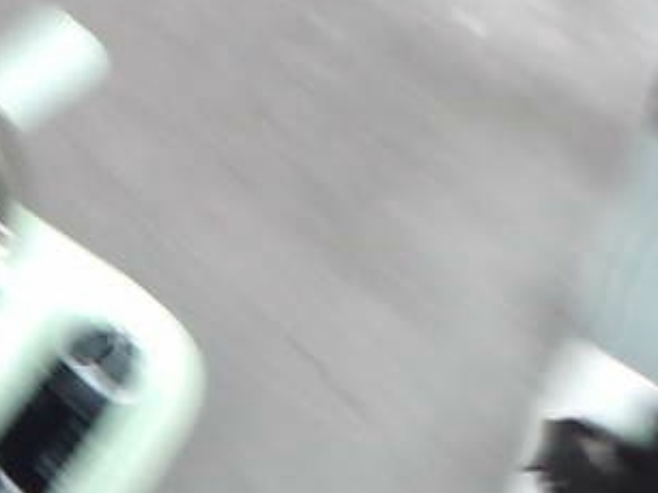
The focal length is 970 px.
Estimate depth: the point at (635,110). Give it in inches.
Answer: I'd estimate 30.8 inches.
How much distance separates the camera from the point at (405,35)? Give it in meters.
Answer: Somewhere near 0.725 meters.
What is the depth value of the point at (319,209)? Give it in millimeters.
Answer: Depth: 617 millimeters.
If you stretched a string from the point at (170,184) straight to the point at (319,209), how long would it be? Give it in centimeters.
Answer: Around 9.7 centimeters.
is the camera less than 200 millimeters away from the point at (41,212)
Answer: No
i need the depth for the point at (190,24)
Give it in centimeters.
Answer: I'd estimate 64.6 centimeters.
